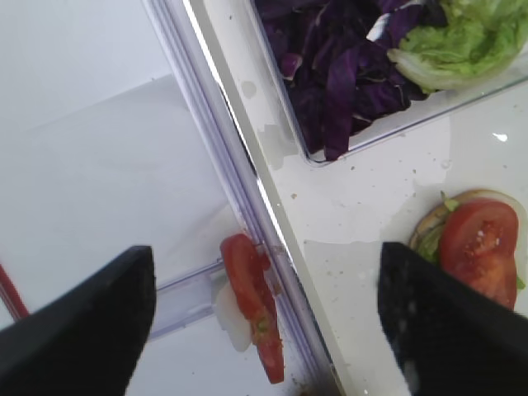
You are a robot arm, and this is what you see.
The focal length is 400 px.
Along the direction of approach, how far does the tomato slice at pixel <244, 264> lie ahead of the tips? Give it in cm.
9.0 cm

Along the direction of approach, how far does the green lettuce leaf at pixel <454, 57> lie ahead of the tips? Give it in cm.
15.7 cm

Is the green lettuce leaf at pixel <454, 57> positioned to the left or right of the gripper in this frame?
right

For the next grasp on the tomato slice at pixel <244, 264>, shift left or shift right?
left

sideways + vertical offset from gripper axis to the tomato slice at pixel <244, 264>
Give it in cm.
1.1 cm to the left; 5.7 cm down

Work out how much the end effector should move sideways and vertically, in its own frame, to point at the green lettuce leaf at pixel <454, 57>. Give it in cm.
11.7 cm to the right; 4.8 cm up

